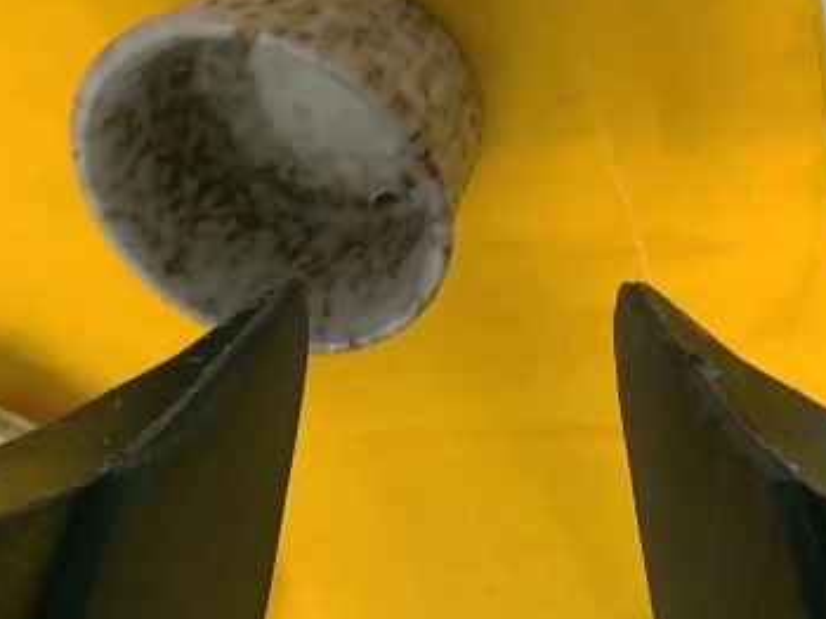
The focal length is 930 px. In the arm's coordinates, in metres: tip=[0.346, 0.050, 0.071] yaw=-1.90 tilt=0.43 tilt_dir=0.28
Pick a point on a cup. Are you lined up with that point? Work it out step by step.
Cup: pixel (282, 142)
Spot straight below the gripper: (521, 156)
Offset right in the picture ≈ -0.051 m
Offset up in the picture ≈ -0.003 m
Picture right, in the arm's axes = (cos(yaw), sin(yaw)) = (cos(-1.90), sin(-1.90)) = (-0.323, -0.946)
Picture up, in the arm's axes = (-sin(yaw), cos(yaw)) = (0.946, -0.323)
Move = offset right · picture right + offset up · picture up = -0.051 · (-0.323, -0.946) + (-0.003) · (0.946, -0.323) = (0.014, 0.049) m
Goal = tip + move = (0.346, 0.050) + (0.014, 0.049) = (0.360, 0.099) m
Length of the move = √(0.014² + 0.049²) = 0.051 m
Lined up (within 0.02 m)? 0.051 ≥ 0.02, so no
